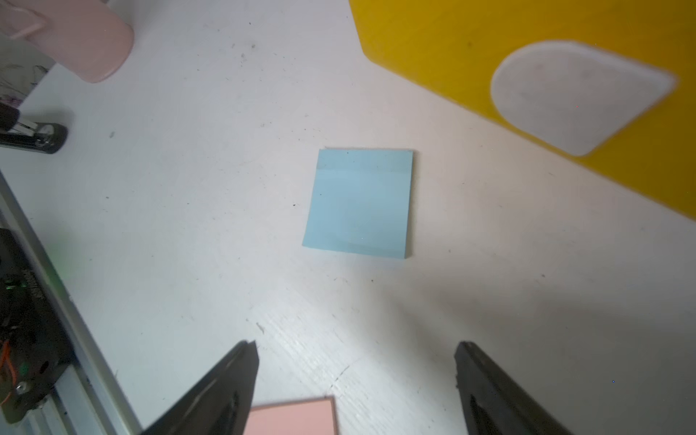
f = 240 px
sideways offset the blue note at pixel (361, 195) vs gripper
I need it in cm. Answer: 0.8 to the right
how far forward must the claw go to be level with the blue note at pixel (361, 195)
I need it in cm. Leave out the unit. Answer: 11.5
